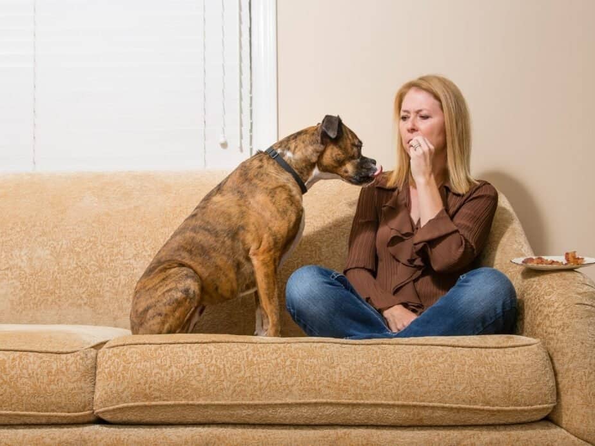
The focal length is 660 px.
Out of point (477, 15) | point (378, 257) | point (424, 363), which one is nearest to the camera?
point (424, 363)

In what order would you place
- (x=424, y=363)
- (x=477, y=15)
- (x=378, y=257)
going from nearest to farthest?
(x=424, y=363) → (x=378, y=257) → (x=477, y=15)

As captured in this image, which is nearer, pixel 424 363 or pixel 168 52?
pixel 424 363

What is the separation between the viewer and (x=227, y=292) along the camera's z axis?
2.57 meters

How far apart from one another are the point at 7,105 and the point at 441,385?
2.86m

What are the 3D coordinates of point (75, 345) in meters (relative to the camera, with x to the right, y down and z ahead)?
(-0.66, 0.36, 1.94)

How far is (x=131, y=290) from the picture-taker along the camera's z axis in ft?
9.22

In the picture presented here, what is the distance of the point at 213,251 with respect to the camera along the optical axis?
254 centimetres

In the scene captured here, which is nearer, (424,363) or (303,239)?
(424,363)

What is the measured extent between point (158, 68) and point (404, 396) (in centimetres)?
241

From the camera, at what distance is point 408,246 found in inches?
101

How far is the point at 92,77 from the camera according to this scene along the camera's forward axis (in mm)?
3562

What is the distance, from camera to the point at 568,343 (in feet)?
6.22

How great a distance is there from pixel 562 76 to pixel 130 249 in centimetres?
229

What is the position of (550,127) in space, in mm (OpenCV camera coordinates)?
(1279, -481, 3334)

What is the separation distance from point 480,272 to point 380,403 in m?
0.64

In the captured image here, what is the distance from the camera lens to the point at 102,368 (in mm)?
1883

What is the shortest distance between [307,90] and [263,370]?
1.92 metres

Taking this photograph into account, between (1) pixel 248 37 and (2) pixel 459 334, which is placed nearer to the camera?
(2) pixel 459 334

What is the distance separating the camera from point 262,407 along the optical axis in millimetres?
1837

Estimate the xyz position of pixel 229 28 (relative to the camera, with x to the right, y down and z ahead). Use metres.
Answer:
(-0.36, -1.04, 3.54)

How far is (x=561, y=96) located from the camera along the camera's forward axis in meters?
3.34

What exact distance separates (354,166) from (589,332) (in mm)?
1143
